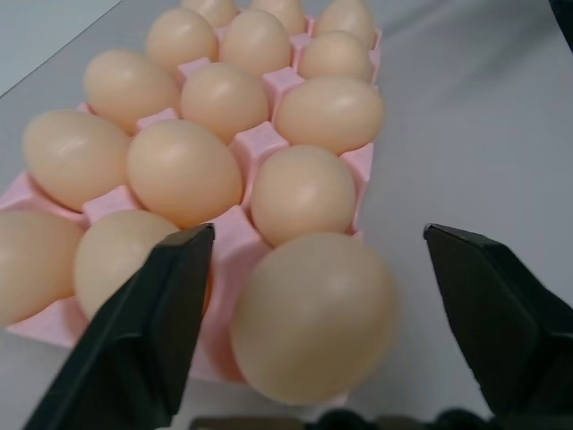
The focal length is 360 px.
depth at the pink egg carton at [260, 141] (centimetres) = 14.6
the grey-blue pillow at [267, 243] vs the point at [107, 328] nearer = Grey-blue pillow not found.
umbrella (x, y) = Can't see any umbrella.
the corner egg at [313, 318] depth (centimetres) = 8.4
